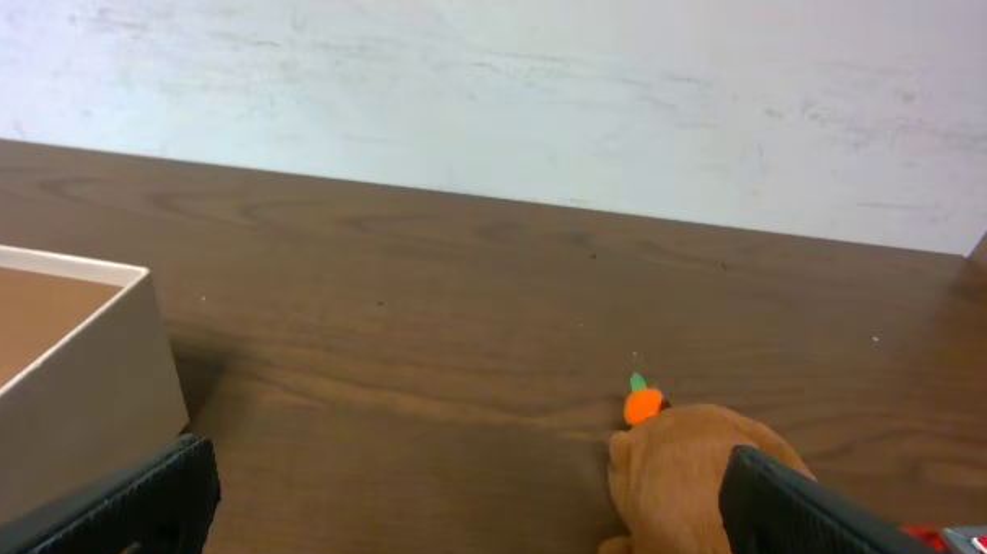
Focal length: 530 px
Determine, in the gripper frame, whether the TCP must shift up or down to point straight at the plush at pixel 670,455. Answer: down
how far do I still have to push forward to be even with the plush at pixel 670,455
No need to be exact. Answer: 0.10 m
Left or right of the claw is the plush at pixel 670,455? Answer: right
